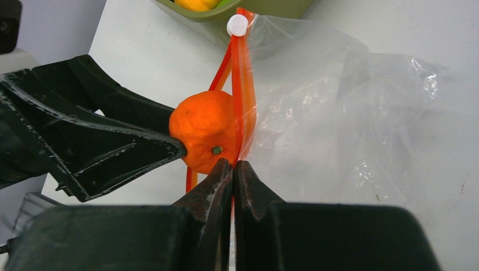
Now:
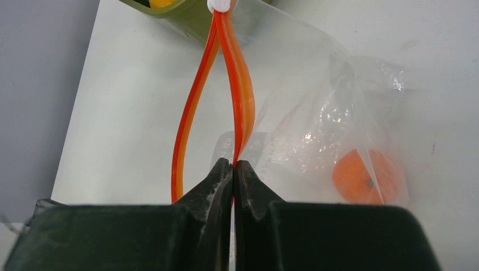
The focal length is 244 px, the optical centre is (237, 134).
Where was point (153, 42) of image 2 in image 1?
[168, 40]
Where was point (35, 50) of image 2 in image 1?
[38, 33]
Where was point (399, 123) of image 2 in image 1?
[427, 158]
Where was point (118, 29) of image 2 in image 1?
[130, 21]
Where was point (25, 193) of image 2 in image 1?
[12, 185]
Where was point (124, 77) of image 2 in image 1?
[133, 72]
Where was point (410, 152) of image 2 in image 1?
[437, 189]
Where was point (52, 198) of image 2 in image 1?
[43, 193]
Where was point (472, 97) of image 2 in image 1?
out of view
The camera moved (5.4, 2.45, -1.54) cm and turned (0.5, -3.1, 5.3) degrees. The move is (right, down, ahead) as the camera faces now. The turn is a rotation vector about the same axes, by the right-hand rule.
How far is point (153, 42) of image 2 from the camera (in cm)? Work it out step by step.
In image 1: (168, 40)
Lens distortion: small
Without the rotation = (168, 40) rotated by (-0.5, 3.1, -5.3) degrees = (174, 50)
Disparity in x = 174 − 153 = 21 px
Pixels from centre = 174 − 237 = -63 px
Depth = (focal length × move right − pixels from centre × move ahead) ÷ disparity = (244 × 5.4 − (-63) × (-1.54)) ÷ 21 = (1317.6 − 97.02) ÷ 21 = 1220.58 ÷ 21 = 58.1 cm
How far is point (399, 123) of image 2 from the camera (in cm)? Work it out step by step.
In image 1: (427, 158)
Lens distortion: small
Without the rotation = (427, 158) rotated by (-0.5, 3.1, -5.3) degrees = (451, 142)
Disparity in x = 451 − 399 = 52 px
Pixels from centre = 451 − 237 = 214 px
Depth = (focal length × move right − pixels from centre × move ahead) ÷ disparity = (244 × 5.4 − 214 × (-1.54)) ÷ 52 = (1317.6 − (-329.56)) ÷ 52 = 1647.16 ÷ 52 = 31.7 cm
